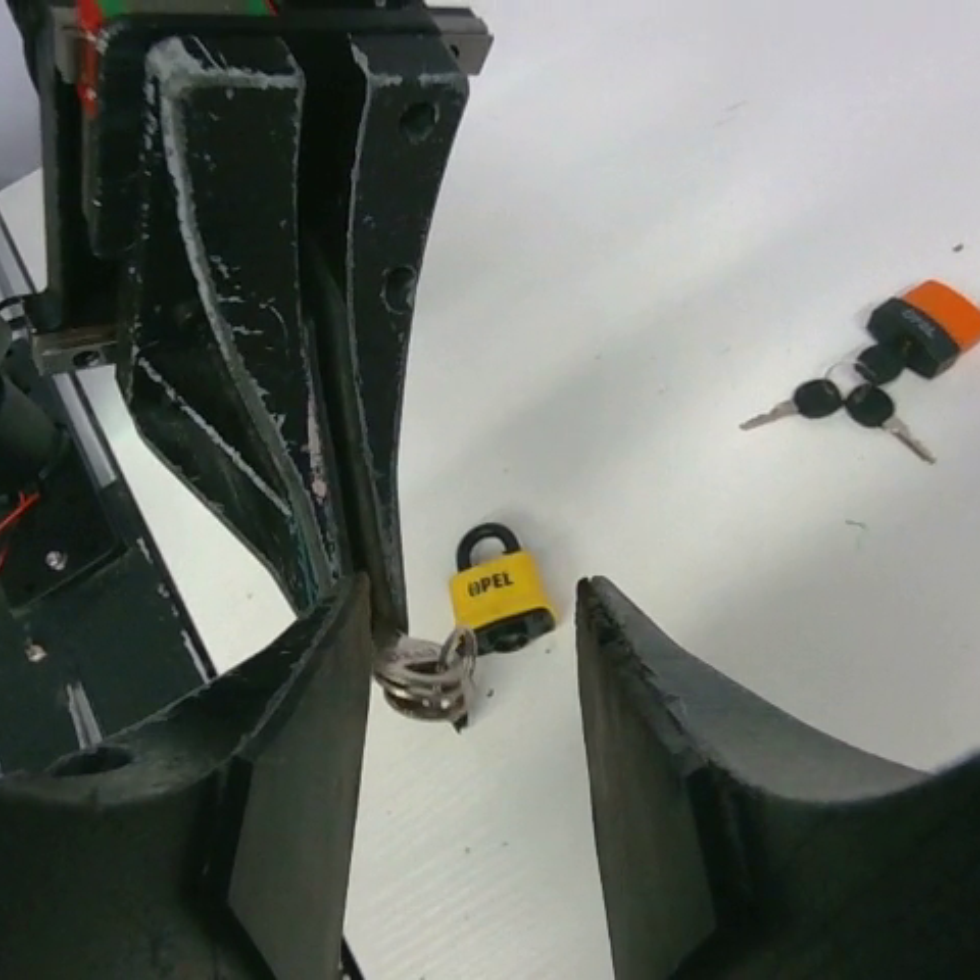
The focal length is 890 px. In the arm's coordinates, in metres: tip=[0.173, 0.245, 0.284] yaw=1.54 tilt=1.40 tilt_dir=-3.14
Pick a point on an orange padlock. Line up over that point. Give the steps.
Orange padlock: pixel (927, 329)
Where the gripper would land: (601, 834)
Offset right in the picture ≈ 0.182 m
Offset up in the picture ≈ 0.233 m
Picture right, in the arm's axes = (cos(yaw), sin(yaw)) = (cos(1.54), sin(1.54)) = (0.031, 1.000)
Picture up, in the arm's axes = (-sin(yaw), cos(yaw)) = (-1.000, 0.031)
Move = offset right × picture right + offset up × picture up = 0.182 × (0.031, 1.000) + 0.233 × (-1.000, 0.031) = (-0.227, 0.189) m
Target = tip + move = (0.173, 0.245) + (-0.227, 0.189) = (-0.054, 0.434) m
Length of the move = √((-0.227)² + 0.189²) = 0.295 m
Lined up before moving (within 0.02 m)? 0.295 ≥ 0.02, so no
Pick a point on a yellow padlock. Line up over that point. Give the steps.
Yellow padlock: pixel (501, 589)
Where the gripper would land: (601, 834)
Offset right in the picture ≈ -0.038 m
Offset up in the picture ≈ 0.107 m
Picture right, in the arm's axes = (cos(yaw), sin(yaw)) = (cos(1.54), sin(1.54)) = (0.031, 1.000)
Picture up, in the arm's axes = (-sin(yaw), cos(yaw)) = (-1.000, 0.031)
Move = offset right × picture right + offset up × picture up = -0.038 × (0.031, 1.000) + 0.107 × (-1.000, 0.031) = (-0.108, -0.035) m
Target = tip + move = (0.173, 0.245) + (-0.108, -0.035) = (0.065, 0.210) m
Length of the move = √((-0.108)² + (-0.035)²) = 0.114 m
Lined up before moving (within 0.02 m)? 0.114 ≥ 0.02, so no
